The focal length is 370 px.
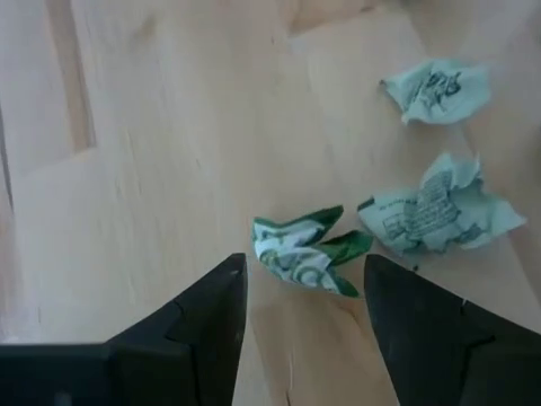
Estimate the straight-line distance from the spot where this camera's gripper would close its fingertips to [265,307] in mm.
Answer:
24

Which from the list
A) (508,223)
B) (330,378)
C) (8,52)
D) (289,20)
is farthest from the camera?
(8,52)

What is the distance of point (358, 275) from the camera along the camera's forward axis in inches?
4.69

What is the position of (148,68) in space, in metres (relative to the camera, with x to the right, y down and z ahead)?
(-0.051, -0.056, 0.151)

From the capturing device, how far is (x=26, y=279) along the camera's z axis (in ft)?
0.477

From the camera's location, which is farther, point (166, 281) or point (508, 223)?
point (166, 281)

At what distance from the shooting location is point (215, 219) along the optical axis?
0.133 metres

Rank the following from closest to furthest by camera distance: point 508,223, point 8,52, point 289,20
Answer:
point 508,223, point 289,20, point 8,52

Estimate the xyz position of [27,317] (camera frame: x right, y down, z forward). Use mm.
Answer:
(-95, 45, 142)

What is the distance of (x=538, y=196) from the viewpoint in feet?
0.366

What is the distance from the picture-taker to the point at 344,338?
11.6cm

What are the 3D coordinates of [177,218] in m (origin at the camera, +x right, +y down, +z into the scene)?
(-0.035, 0.006, 0.136)

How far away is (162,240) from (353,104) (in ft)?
0.280

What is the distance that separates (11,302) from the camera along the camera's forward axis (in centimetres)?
14.5

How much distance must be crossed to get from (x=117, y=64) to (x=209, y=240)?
8.7 centimetres

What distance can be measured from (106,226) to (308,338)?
0.087 meters

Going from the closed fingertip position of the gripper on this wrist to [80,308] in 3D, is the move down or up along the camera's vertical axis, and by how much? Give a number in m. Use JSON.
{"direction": "down", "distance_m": 0.020}

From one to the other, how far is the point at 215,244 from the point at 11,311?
0.291 ft

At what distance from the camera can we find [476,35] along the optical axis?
12.5 centimetres

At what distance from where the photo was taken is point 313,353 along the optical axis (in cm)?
11.7

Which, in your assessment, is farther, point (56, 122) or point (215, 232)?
point (56, 122)

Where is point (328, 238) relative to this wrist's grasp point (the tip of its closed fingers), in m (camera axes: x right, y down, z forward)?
(0.008, -0.008, 0.013)

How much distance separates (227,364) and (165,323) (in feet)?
0.076

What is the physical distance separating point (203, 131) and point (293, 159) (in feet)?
0.122

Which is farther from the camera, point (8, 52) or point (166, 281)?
point (8, 52)

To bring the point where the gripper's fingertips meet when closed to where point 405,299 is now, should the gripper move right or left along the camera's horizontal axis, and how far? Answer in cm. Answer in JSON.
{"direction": "right", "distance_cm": 1.9}

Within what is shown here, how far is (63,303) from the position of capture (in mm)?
140
